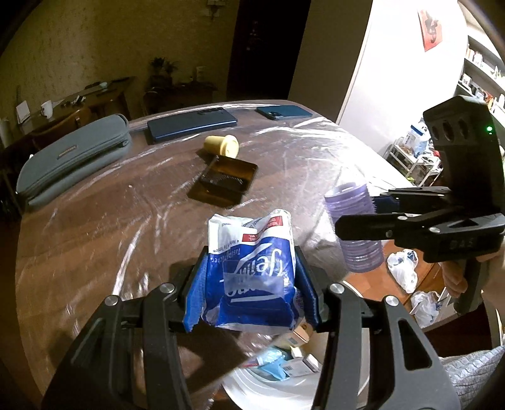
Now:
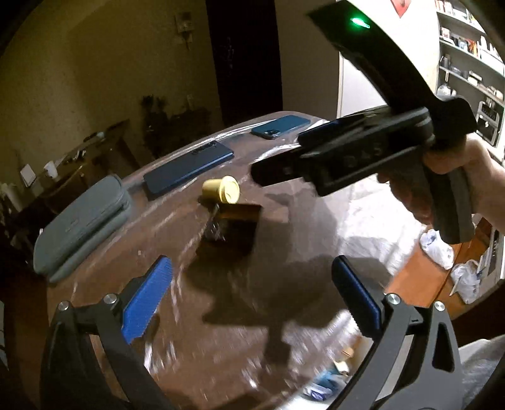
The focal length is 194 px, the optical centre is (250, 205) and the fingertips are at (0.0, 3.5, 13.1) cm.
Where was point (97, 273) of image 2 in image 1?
[80, 201]
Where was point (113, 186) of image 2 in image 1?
[117, 122]
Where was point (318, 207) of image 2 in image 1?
[305, 181]
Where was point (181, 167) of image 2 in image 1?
[186, 122]
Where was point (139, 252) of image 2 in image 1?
[130, 186]
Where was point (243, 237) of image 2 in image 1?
[236, 189]
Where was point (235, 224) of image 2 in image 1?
[229, 178]
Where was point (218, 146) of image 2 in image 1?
[224, 112]
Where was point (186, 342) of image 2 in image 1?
[161, 274]
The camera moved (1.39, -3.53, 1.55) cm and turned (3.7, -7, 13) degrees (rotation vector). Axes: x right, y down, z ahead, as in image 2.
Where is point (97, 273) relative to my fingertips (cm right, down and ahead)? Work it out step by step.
Match in image 1: (80, 201)
Lens distortion: too large to triangulate
Depth by eye ≈ 17.8 cm
Right of the camera ≈ -19.5 cm
Down from the camera ≈ 8.6 cm
From the fingertips = (right, down, depth) − fingertips = (-19.5, 8.6, 17.8) − (0.0, 3.5, 13.1) = (-19.5, 5.1, 4.7) cm
Would closing now pinch that exact spot? no
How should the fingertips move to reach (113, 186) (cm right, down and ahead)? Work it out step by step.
Match in image 1: (117, 122)
Lens distortion: too large to triangulate
Depth by eye ≈ 24.5 cm
Right of the camera ≈ -21.4 cm
Down from the camera ≈ -3.0 cm
From the fingertips = (right, down, depth) − fingertips = (-21.4, -3.0, 24.5) − (0.0, 3.5, 13.1) = (-21.4, -6.5, 11.4) cm
Would closing now pinch that exact spot? no
